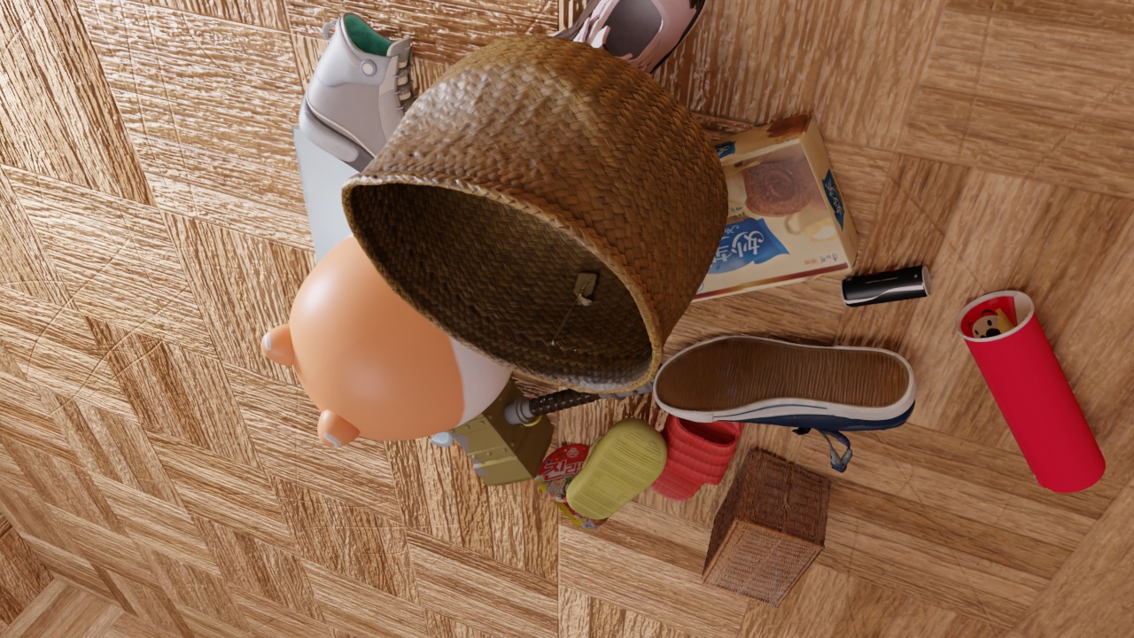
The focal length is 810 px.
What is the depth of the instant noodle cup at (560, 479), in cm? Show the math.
Opposite edges: (565, 444), (583, 528)
Actual span across the line of sight ≈ 12.9 cm
Span in the image = √((583 − 565)² + (528 − 444)²) = 86 px
Depth = focal length × actual span / span in the image = 810 × 12.9 / 86 = 121.5 cm
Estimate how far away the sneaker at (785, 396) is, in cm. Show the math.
Opposite edges: (652, 388), (911, 413)
Actual span across the line of sight ≈ 30.3 cm
Span in the image = √((911 − 652)² + (413 − 388)²) = 260 px
Depth = focal length × actual span / span in the image = 810 × 30.3 / 260 = 94.4 cm
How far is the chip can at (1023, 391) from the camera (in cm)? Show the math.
Opposite edges: (984, 294), (1082, 489)
Actual span across the line of sight ≈ 21.9 cm
Span in the image = √((1082 − 984)² + (489 − 294)²) = 218 px
Depth = focal length × actual span / span in the image = 810 × 21.9 / 218 = 81.4 cm
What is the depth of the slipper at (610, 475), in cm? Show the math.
Opposite edges: (655, 429), (576, 512)
Actual span across the line of sight ≈ 15.6 cm
Span in the image = √((655 − 576)² + (512 − 429)²) = 115 px
Depth = focal length × actual span / span in the image = 810 × 15.6 / 115 = 109.9 cm
